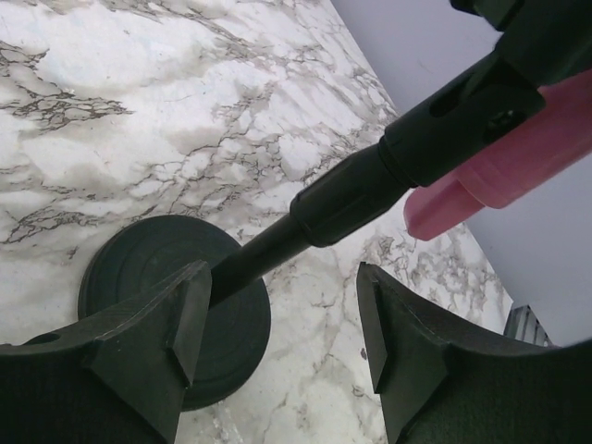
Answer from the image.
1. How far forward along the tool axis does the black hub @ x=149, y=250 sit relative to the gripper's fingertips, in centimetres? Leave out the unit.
3.6
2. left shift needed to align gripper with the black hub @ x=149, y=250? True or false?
true
